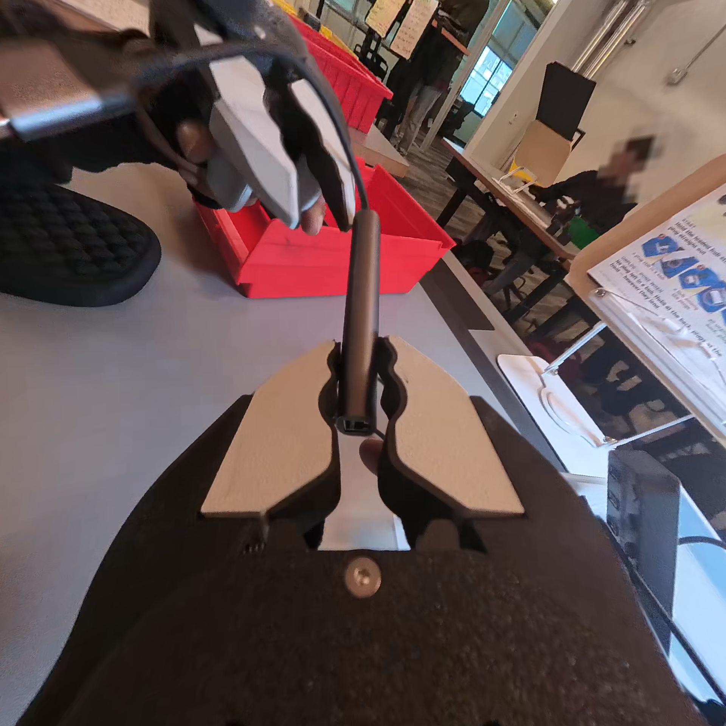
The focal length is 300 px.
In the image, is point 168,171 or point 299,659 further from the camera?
point 168,171

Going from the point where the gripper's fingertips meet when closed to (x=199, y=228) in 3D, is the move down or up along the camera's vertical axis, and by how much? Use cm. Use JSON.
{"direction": "up", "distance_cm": 15.0}

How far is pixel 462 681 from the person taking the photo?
0.130ft

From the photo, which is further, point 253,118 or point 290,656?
point 253,118

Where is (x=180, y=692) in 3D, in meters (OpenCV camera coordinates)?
(-0.023, 0.042, 0.039)

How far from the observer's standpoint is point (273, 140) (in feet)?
0.45

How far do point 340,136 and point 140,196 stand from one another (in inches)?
11.89

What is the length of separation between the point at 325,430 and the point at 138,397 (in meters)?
0.20

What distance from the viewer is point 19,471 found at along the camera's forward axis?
0.17 metres

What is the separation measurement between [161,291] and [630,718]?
348 millimetres

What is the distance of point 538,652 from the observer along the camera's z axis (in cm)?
4.2

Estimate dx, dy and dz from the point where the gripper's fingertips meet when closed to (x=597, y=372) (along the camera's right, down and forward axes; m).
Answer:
(1.537, 0.069, 1.853)

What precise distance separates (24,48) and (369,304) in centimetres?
12.9

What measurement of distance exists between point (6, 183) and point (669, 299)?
0.66 m

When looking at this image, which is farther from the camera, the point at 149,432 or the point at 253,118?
the point at 149,432

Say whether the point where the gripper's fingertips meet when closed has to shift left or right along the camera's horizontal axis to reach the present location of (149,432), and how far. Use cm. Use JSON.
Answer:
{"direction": "left", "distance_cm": 14.6}

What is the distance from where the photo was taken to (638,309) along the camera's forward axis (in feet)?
1.24

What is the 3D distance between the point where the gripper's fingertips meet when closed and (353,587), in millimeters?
104

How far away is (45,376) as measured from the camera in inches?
7.91

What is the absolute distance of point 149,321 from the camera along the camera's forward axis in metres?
0.26

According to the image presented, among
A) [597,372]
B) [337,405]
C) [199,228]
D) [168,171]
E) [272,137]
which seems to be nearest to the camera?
[337,405]

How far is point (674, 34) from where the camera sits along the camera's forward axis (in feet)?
10.72

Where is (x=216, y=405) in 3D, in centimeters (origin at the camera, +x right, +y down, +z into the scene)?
(-11.7, 3.4, 24.2)

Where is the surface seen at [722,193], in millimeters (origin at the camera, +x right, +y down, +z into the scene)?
(420, -199, 356)

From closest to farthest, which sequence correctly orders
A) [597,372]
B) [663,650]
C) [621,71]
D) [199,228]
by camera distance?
[663,650], [199,228], [597,372], [621,71]

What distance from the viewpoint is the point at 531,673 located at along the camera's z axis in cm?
4.0

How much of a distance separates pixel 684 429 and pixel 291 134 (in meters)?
1.62
